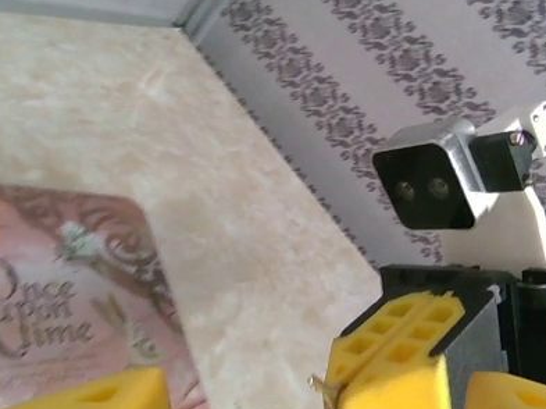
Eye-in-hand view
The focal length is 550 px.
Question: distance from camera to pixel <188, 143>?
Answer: Roughly 0.650 m from the viewpoint.

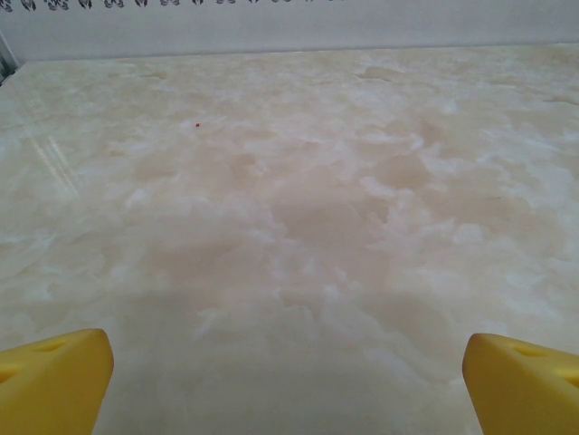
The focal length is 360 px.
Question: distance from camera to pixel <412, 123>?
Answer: Roughly 0.280 m from the viewpoint.

